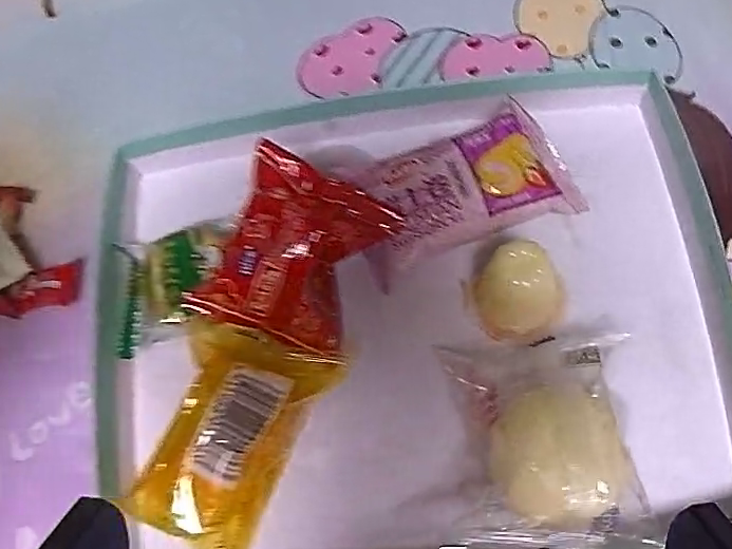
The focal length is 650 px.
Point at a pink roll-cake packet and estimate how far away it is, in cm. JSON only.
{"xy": [465, 186], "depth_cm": 27.8}
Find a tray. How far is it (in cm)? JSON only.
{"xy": [366, 505], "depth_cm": 27.4}
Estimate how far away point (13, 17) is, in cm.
38.9
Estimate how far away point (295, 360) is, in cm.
27.0
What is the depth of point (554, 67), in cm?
33.9
